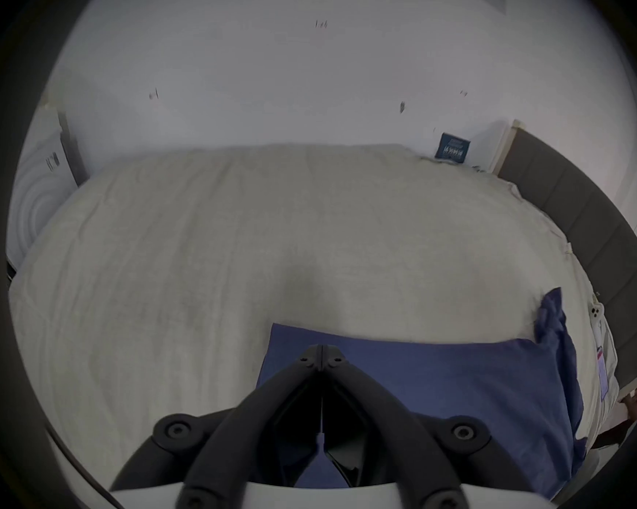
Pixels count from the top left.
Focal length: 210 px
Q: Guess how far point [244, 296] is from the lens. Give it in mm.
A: 242 mm.
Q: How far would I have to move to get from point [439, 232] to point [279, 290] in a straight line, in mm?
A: 315 mm.
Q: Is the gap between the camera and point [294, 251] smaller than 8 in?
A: No.
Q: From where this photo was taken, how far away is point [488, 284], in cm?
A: 27.8 cm.
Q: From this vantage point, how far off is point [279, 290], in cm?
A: 25.3 cm.
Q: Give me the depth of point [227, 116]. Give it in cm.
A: 61.2 cm.
